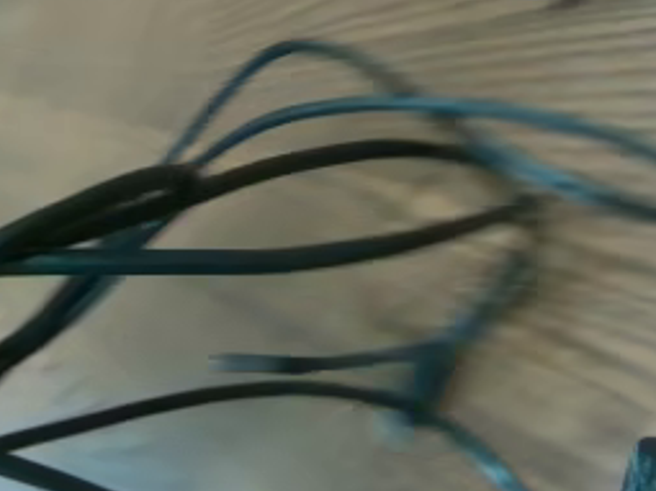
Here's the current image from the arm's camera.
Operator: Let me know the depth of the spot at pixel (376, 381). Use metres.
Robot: Roughly 0.344 metres
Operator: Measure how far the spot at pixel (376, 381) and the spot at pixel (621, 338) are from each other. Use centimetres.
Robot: Roughly 10.4 centimetres
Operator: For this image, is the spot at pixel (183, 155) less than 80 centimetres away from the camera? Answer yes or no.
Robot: Yes
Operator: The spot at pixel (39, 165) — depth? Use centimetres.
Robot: Roughly 65.6 centimetres
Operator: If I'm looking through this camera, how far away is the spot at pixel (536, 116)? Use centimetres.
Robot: Roughly 32.3 centimetres
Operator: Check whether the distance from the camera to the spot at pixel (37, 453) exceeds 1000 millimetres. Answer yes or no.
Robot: No
